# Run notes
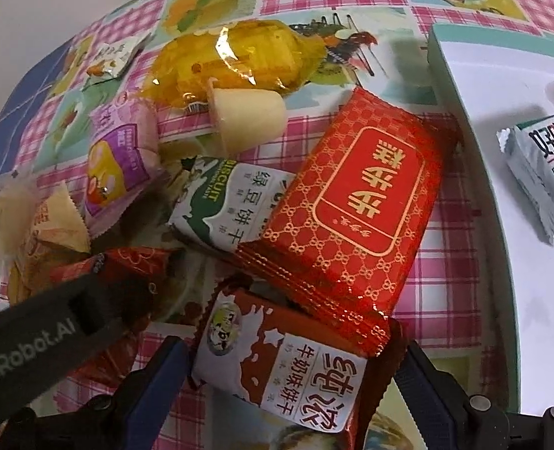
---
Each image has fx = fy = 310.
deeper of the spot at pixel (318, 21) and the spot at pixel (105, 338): spot at pixel (318, 21)
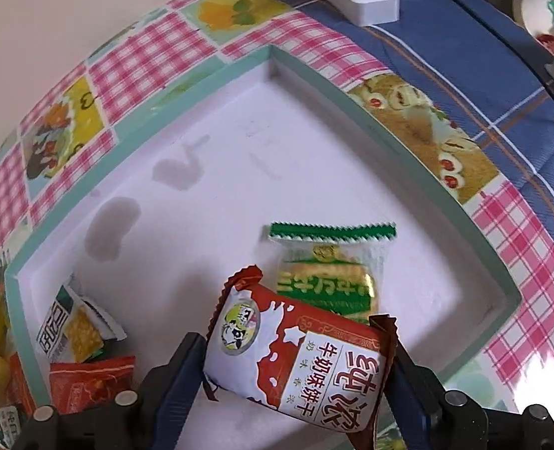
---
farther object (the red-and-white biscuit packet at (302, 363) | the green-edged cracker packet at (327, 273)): green-edged cracker packet
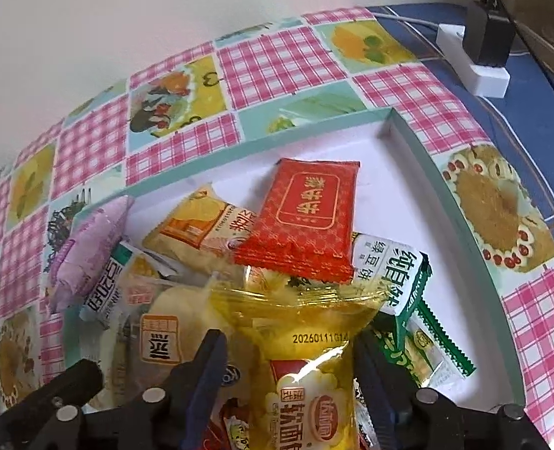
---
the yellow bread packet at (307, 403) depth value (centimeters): 9.6
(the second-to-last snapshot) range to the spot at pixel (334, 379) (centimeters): 8.5
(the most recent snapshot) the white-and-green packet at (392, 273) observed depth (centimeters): 13.9
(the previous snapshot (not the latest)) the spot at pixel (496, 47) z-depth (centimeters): 19.7
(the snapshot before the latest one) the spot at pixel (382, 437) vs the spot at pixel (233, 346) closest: spot at pixel (233, 346)
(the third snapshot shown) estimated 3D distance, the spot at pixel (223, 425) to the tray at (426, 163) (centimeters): 20.5
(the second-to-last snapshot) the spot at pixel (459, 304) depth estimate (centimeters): 13.6
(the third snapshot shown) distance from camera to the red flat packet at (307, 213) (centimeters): 16.6
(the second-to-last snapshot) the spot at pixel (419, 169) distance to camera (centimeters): 16.0
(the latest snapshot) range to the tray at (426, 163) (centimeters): 18.8
